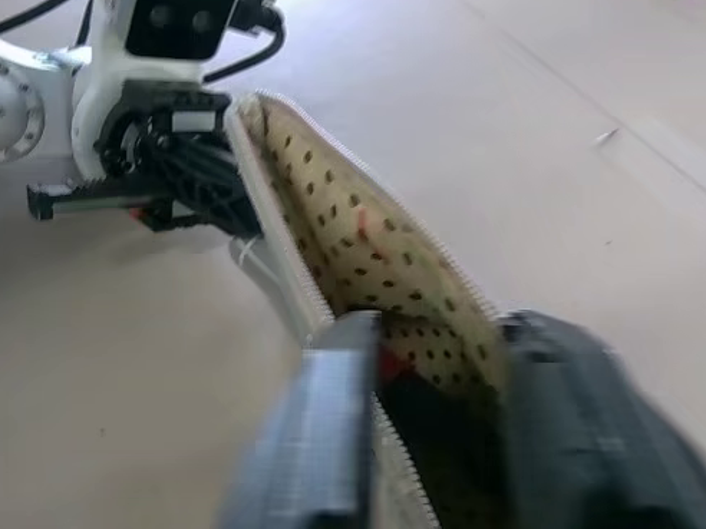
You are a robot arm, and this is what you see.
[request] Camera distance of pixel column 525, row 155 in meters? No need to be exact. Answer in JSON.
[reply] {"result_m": 0.34}
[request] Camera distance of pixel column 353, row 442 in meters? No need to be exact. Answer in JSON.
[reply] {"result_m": 0.06}
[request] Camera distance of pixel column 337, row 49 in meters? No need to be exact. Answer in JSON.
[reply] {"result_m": 0.41}
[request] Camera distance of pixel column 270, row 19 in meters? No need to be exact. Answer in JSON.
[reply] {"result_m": 0.27}
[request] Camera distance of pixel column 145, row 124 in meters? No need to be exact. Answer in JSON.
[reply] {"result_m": 0.24}
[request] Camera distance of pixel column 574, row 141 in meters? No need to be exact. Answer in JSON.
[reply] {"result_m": 0.34}
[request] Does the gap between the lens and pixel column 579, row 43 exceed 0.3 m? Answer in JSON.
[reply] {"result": true}
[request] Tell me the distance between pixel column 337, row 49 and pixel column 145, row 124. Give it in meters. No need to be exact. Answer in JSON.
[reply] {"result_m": 0.21}
